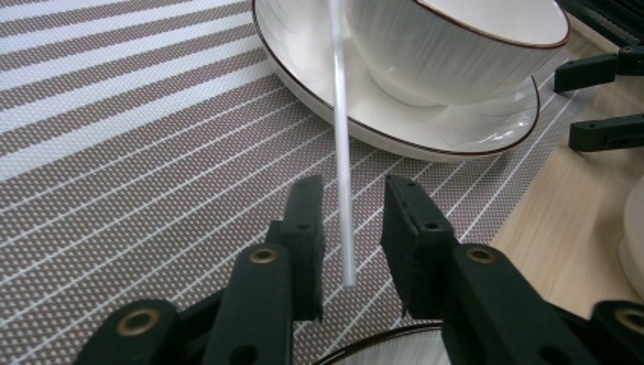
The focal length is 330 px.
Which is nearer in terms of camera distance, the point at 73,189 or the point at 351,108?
the point at 73,189

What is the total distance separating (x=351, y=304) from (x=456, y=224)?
0.07 meters

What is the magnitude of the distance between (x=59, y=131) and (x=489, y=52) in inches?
7.25

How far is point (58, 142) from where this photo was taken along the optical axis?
0.449ft

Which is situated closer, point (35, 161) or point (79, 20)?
point (35, 161)

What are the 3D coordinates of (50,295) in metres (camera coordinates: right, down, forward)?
(-0.090, 0.037, 0.108)

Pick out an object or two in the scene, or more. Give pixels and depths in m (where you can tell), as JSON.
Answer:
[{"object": "thin white stick", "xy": [340, 151]}, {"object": "white plate", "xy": [426, 143]}, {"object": "bowl", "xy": [454, 53], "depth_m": 0.138}]

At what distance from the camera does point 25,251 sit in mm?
113

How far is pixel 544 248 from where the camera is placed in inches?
7.06

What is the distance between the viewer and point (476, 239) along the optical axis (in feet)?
0.56

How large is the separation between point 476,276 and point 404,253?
0.02 m

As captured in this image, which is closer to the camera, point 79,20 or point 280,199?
point 280,199

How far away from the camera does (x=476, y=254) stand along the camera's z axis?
0.232 feet

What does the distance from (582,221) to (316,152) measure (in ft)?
0.56

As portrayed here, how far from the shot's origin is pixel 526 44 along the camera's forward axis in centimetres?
13.5

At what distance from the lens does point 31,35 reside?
0.535 feet

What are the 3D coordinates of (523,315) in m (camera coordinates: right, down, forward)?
(0.032, 0.021, 0.053)

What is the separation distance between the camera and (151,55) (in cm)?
17.7
